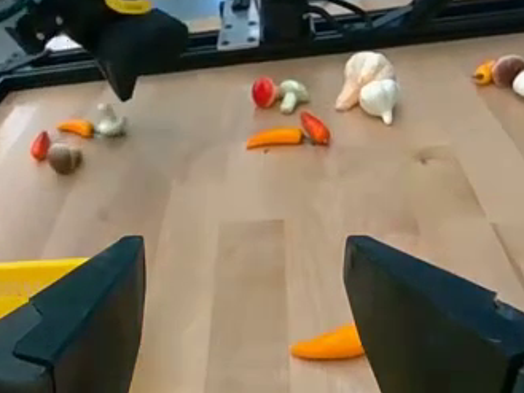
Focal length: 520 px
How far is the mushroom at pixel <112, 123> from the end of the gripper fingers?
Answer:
~442 mm
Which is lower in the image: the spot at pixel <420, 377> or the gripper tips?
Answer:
the spot at pixel <420, 377>
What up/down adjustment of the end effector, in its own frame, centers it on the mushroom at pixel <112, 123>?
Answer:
73 mm down
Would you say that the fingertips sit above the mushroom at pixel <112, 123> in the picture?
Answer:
no
